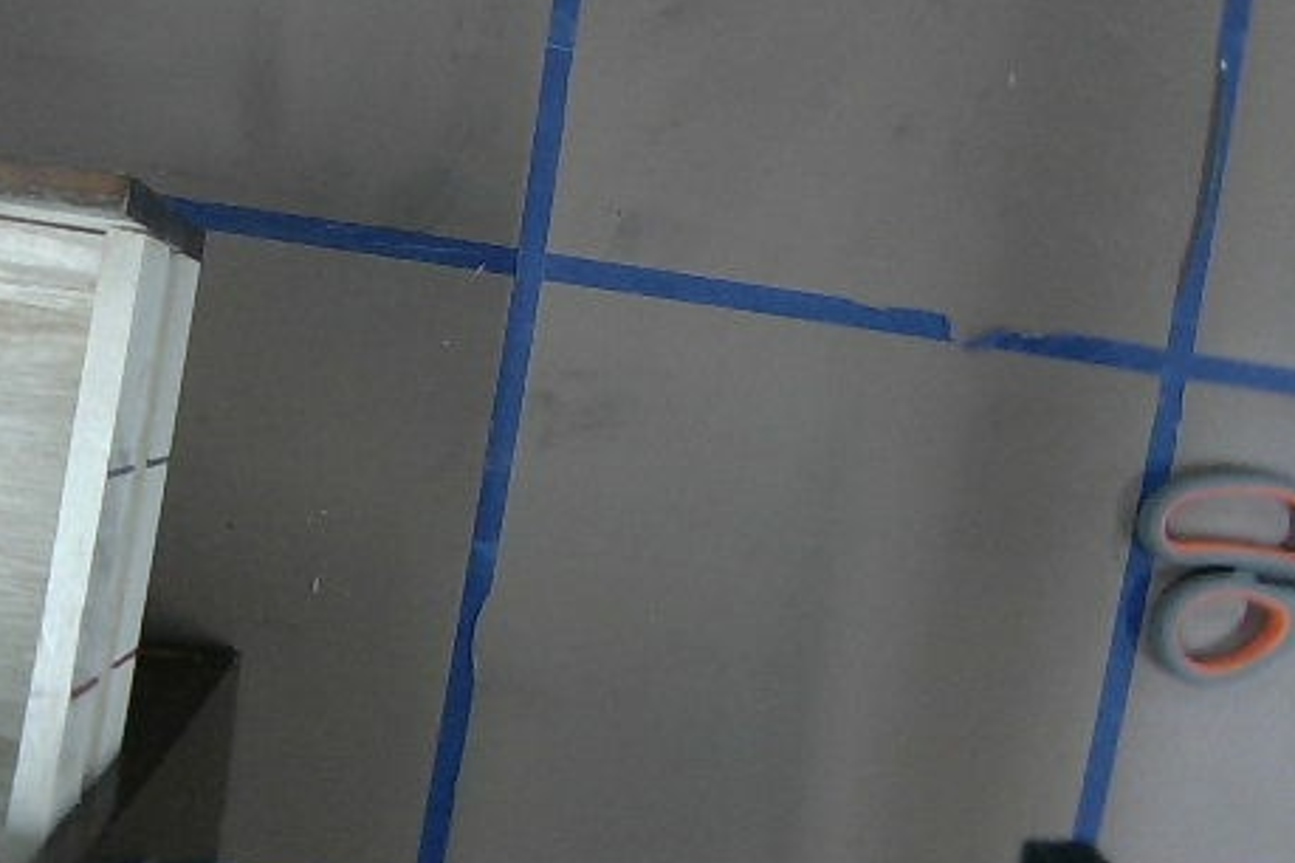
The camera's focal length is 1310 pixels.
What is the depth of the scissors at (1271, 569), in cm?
48.7
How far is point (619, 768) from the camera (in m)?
0.477
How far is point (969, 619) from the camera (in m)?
0.476
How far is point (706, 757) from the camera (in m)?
0.477
